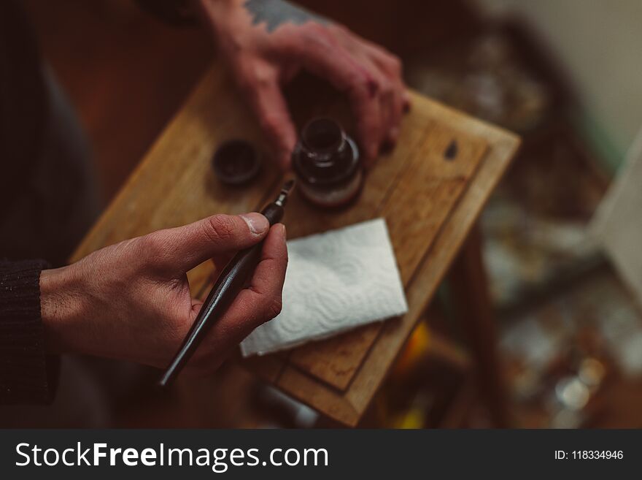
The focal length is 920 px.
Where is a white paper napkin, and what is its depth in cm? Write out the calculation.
Location: (333, 287)
Edges: (242, 353), (391, 245)
Span in the image = sqrt((391 - 242)**2 + (353 - 245)**2) = 184 px
True span ~ 12.2 cm
Depth = focal length * true span / span in the image = 920 * 12.2 / 184 = 61.0 cm
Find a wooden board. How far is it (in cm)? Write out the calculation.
Location: (390, 193)
Edges: (120, 193), (463, 237)
Span in the image = sqrt((463 - 120)**2 + (237 - 193)**2) = 346 px
True span ~ 24.3 cm
Depth = focal length * true span / span in the image = 920 * 24.3 / 346 = 64.6 cm
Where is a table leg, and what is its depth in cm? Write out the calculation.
Location: (479, 324)
Edges: (472, 229), (498, 427)
Span in the image = sqrt((498 - 472)**2 + (427 - 229)**2) = 200 px
True span ~ 17.1 cm
Depth = focal length * true span / span in the image = 920 * 17.1 / 200 = 78.7 cm
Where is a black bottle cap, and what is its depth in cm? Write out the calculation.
Location: (236, 162)
Edges: (212, 166), (260, 158)
Span in the image = sqrt((260 - 212)**2 + (166 - 158)**2) = 49 px
True span ~ 3.4 cm
Depth = focal length * true span / span in the image = 920 * 3.4 / 49 = 63.8 cm
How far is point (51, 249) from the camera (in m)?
0.763
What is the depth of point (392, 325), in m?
0.614
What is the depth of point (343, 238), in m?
0.628
